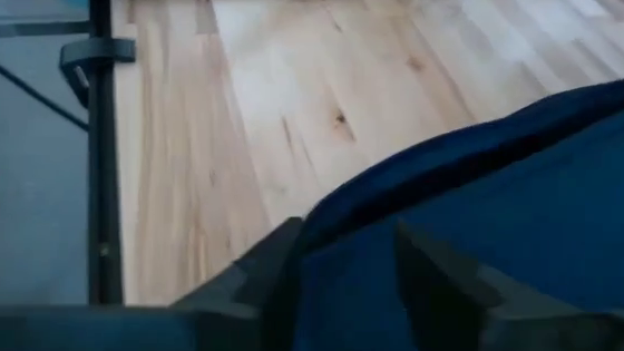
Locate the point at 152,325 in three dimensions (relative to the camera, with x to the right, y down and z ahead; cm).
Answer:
(-1.5, 1.4, 3.4)

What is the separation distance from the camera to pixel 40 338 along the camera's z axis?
0.035 m

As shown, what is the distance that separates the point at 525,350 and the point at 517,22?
499 millimetres

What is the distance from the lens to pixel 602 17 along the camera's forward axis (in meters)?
0.477

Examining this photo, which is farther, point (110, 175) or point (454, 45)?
point (454, 45)

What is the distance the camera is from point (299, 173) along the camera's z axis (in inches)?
11.17

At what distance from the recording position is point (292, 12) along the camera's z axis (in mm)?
390

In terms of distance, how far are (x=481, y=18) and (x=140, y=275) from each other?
0.454 metres

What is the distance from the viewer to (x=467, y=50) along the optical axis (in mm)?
397

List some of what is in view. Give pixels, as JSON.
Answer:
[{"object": "backpack", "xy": [540, 207]}]

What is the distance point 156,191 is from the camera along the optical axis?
0.856 feet

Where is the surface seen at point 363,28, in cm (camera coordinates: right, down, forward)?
(5.7, -16.1, 39.3)

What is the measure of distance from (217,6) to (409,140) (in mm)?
246

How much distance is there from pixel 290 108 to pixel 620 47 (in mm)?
435

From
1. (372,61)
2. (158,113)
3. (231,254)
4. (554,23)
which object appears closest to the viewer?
(231,254)

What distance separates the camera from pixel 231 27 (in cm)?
36.5

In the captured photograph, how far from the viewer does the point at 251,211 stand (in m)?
0.262

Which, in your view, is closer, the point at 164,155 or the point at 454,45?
the point at 164,155
